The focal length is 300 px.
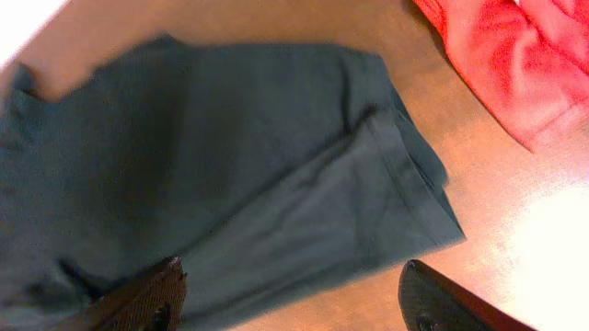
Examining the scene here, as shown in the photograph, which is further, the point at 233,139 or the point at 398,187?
the point at 233,139

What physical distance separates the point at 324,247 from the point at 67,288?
38.7 centimetres

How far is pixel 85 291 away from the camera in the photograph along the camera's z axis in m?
0.418

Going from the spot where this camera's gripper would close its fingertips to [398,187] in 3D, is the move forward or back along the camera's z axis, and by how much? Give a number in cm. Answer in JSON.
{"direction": "forward", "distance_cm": 20.1}

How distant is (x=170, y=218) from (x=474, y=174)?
1.128 feet

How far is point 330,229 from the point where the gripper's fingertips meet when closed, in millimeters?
227

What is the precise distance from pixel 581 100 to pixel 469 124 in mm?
86

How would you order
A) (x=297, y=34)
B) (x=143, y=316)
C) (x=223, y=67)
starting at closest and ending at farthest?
(x=143, y=316) < (x=297, y=34) < (x=223, y=67)

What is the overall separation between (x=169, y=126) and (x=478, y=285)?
38.1 centimetres

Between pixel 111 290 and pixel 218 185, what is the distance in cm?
22.2

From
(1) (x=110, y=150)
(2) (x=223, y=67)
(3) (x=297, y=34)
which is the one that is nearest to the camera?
(3) (x=297, y=34)

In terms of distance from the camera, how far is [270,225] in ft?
1.102

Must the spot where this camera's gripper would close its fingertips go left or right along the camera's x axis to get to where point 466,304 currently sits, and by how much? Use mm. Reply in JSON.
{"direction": "right", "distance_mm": 38}

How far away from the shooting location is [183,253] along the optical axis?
0.370 meters

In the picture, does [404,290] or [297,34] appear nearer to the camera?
[404,290]

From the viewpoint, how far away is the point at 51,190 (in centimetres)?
44.4

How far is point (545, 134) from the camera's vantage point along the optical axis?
26.1 centimetres

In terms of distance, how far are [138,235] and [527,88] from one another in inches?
18.12

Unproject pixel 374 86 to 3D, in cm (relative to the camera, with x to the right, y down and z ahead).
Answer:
(8.4, -7.9, 30.6)

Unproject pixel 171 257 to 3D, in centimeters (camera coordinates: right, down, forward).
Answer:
(-15.1, 11.8, 37.5)

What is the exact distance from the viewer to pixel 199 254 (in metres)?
0.363

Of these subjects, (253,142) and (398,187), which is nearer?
(398,187)

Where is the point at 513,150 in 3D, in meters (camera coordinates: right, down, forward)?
(0.201, -0.013, 0.268)

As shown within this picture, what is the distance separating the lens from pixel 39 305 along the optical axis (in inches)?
17.48

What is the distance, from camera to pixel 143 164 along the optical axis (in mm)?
392

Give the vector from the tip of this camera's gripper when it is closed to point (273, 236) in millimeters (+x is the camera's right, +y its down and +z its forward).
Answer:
(-20, 46, 239)

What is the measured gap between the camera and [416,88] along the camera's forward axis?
294mm
